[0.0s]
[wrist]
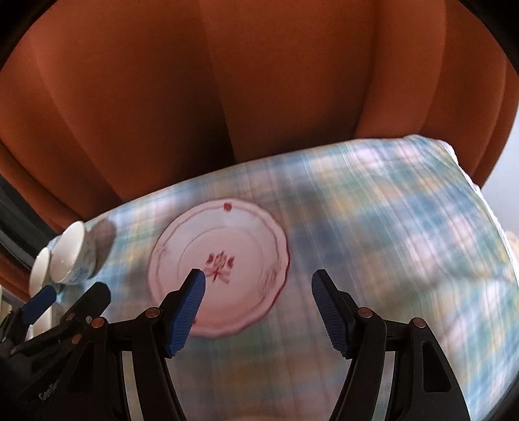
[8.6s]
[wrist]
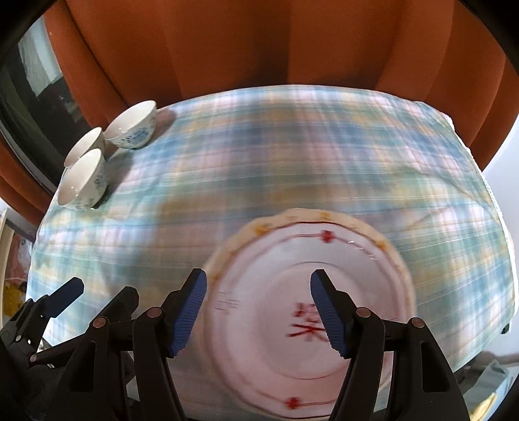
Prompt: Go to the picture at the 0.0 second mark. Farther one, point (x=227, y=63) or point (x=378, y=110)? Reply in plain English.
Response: It would be point (x=378, y=110).

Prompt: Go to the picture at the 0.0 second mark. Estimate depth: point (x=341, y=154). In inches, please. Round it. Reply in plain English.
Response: That's 12in.

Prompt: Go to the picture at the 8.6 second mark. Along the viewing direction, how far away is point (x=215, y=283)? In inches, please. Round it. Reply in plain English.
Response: Close to 6in.

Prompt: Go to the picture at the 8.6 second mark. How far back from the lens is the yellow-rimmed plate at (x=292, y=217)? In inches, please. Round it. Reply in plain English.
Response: About 8in.

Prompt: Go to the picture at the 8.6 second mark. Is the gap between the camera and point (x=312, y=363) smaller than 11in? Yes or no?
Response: Yes

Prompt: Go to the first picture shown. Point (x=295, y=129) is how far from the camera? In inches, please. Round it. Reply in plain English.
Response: About 12in from the camera.

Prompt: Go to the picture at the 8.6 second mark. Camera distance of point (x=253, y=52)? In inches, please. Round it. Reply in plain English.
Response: Around 13in.

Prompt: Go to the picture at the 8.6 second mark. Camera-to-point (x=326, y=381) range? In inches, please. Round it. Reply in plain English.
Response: I'd say 5in.

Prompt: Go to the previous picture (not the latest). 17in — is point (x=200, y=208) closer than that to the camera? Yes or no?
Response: Yes

